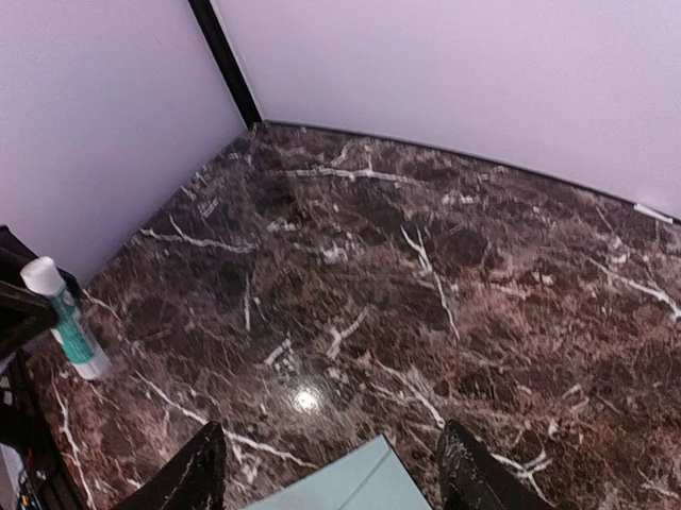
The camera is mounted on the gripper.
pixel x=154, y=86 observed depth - 604mm
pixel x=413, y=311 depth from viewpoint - 381mm
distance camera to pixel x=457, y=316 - 364mm
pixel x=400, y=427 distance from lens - 307mm
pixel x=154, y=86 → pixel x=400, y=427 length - 703mm
